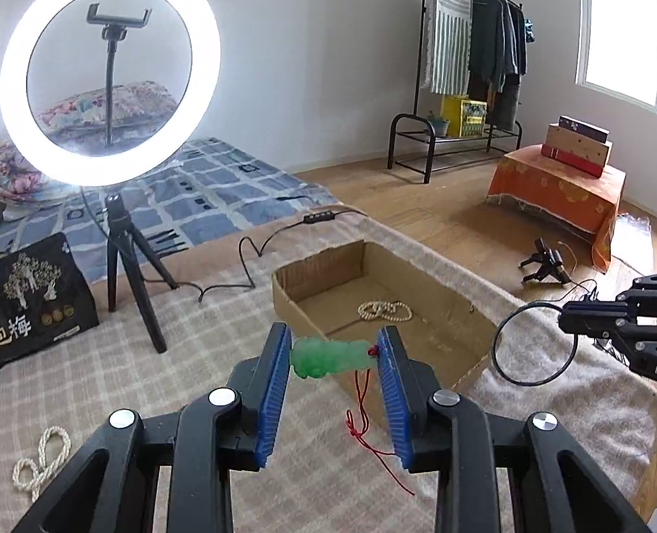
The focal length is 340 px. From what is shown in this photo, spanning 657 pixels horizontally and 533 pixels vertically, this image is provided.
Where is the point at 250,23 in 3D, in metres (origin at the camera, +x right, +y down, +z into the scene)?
(-0.391, -1.190, 1.296)

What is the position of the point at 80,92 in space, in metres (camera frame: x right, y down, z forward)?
(-1.062, -0.721, 0.988)

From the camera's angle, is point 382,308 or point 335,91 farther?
point 335,91

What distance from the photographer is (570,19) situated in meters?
1.832

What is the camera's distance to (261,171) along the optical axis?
40.62 inches

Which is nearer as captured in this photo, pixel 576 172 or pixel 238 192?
pixel 238 192

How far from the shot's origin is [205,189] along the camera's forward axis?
2.891 feet

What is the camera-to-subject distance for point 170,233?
66.9 centimetres

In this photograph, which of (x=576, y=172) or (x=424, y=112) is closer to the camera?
(x=576, y=172)

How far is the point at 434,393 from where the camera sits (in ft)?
0.262

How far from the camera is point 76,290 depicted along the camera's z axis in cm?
36.9

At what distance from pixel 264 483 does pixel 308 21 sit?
1941mm

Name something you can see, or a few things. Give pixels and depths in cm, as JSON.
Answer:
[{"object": "green jade pendant", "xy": [327, 362], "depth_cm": 11.7}]

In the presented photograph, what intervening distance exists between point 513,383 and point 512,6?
105.51 inches

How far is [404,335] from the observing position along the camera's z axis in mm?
422

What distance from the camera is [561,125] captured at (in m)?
1.476

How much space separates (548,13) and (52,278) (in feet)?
12.463

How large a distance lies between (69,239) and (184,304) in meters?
0.448
